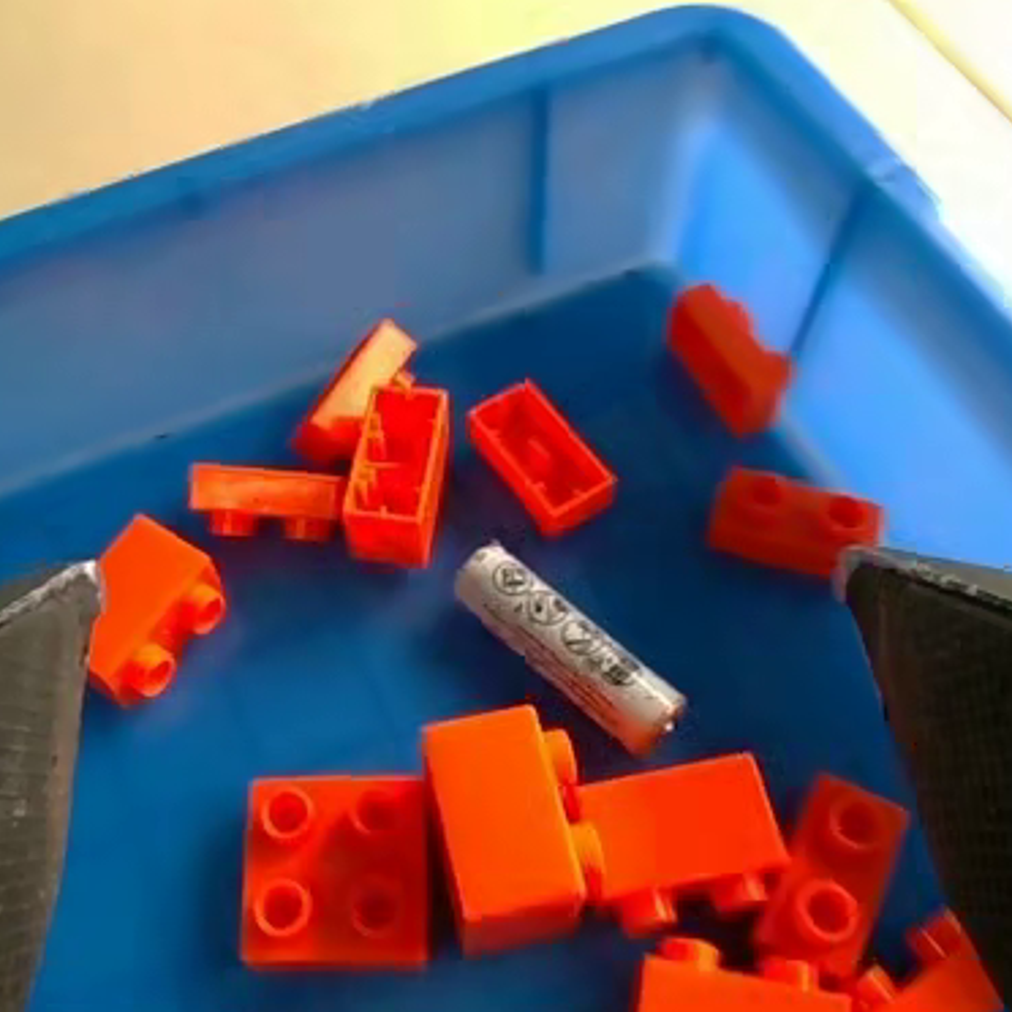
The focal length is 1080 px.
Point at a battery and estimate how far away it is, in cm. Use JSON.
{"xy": [572, 648], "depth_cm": 18.9}
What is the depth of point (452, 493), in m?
0.224
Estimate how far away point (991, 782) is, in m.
0.077
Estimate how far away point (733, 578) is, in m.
0.208
